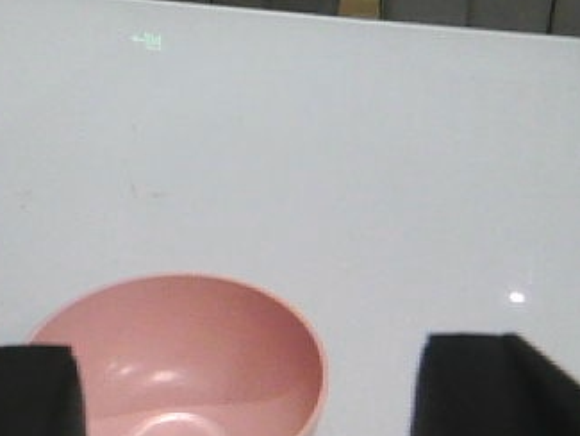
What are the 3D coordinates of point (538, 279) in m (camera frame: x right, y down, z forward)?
(0.144, 0.035, 0.530)

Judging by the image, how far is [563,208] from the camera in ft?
1.965

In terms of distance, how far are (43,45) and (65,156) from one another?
0.771 ft

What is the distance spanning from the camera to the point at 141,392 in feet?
1.356

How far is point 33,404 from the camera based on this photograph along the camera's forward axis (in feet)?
0.322

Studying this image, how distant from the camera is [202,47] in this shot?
32.78 inches

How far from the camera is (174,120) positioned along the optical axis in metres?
0.697

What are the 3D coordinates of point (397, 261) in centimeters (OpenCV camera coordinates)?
(6.4, 2.6, 54.1)

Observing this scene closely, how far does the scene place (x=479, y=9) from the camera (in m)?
1.264

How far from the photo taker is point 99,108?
0.718 m

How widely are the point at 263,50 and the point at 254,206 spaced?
0.284 metres

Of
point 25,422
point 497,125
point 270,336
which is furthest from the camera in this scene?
point 497,125

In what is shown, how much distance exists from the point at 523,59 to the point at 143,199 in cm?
40.5

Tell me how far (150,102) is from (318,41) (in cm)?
20.4

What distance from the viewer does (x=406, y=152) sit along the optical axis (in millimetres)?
661

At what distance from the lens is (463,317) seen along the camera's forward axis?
0.498 metres

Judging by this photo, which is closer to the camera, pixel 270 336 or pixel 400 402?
pixel 270 336

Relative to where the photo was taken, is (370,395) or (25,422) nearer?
(25,422)

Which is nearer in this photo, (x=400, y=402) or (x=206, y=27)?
(x=400, y=402)

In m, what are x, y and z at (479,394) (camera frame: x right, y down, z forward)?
(0.023, 0.021, 0.110)

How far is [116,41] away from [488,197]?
41.5 cm

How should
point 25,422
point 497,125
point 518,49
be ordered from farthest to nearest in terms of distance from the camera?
point 518,49, point 497,125, point 25,422
